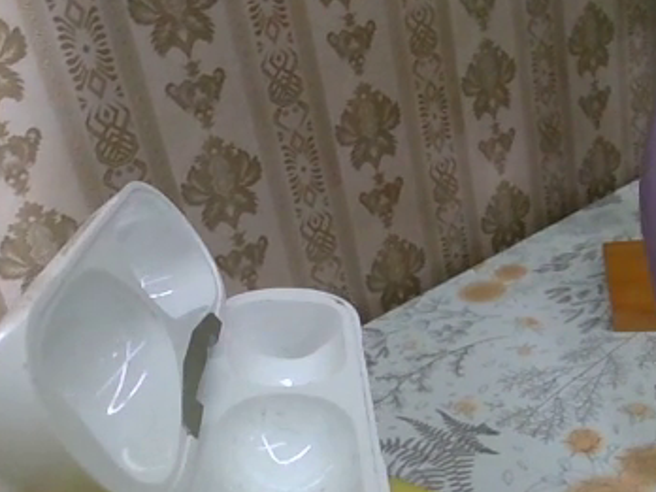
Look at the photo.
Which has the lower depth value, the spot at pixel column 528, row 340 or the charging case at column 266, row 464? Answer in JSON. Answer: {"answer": "charging case at column 266, row 464"}
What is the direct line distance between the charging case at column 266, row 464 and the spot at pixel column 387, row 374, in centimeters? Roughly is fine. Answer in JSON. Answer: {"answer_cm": 50}
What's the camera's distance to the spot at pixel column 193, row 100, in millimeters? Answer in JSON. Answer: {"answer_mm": 529}
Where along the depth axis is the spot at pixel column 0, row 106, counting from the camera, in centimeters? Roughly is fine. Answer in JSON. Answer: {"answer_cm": 46}
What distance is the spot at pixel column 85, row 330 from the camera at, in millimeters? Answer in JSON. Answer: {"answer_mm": 70}
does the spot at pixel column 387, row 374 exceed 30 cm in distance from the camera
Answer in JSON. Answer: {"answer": true}
